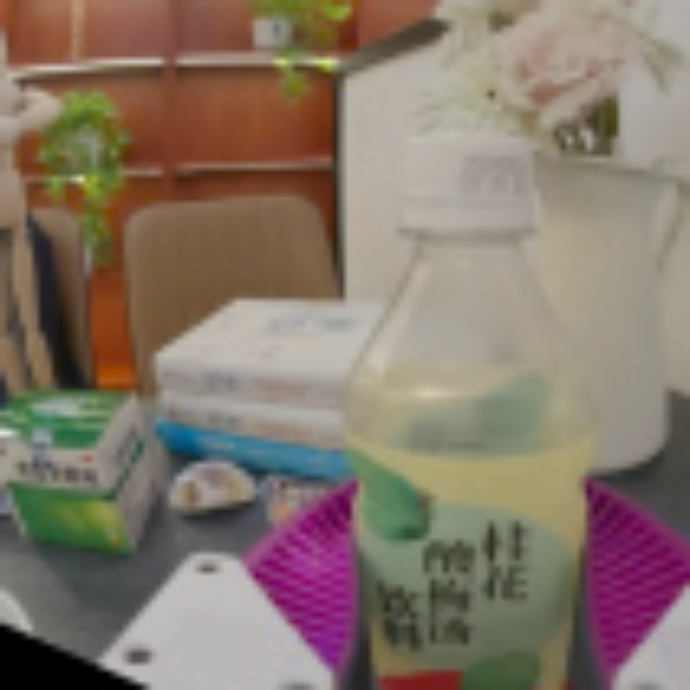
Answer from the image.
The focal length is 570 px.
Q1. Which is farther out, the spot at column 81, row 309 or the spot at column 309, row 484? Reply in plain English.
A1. The spot at column 81, row 309 lies farther out.

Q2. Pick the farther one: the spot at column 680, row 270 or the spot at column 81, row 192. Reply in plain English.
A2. The spot at column 81, row 192, by depth.

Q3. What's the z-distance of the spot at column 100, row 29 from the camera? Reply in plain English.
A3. I'd estimate 1.90m.

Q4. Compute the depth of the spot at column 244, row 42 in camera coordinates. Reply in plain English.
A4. The depth is 2.10m.

